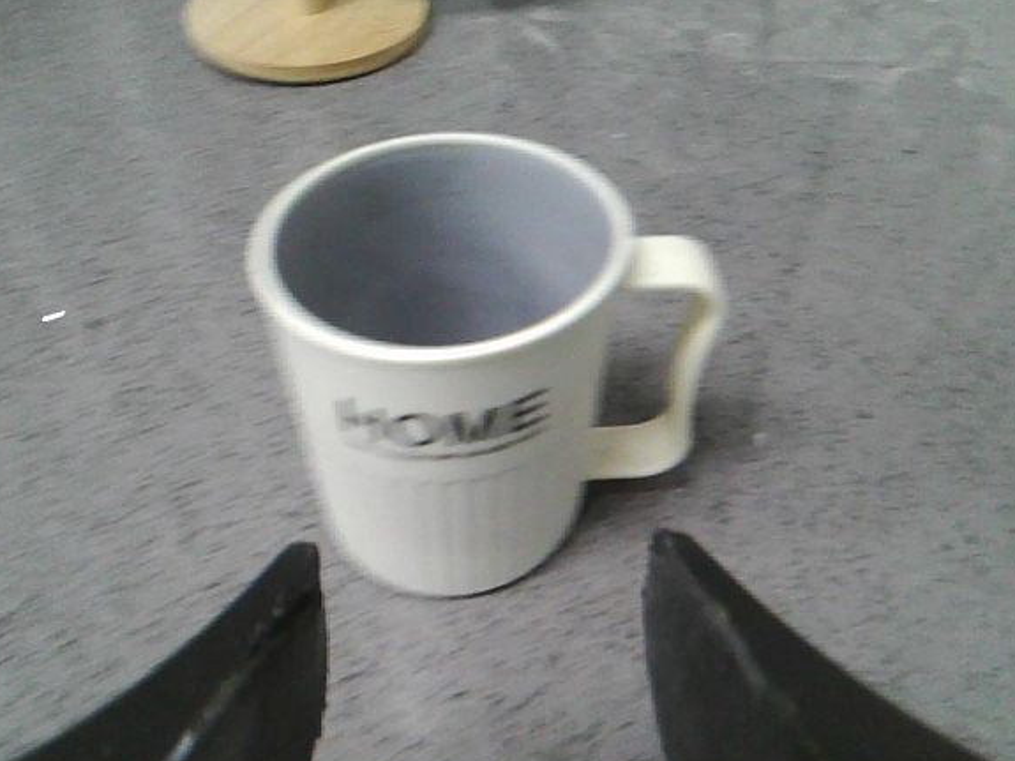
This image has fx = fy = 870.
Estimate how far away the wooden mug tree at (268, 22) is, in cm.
45.7
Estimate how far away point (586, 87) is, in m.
0.432
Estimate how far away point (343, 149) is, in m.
0.397
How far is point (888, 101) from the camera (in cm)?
41.7
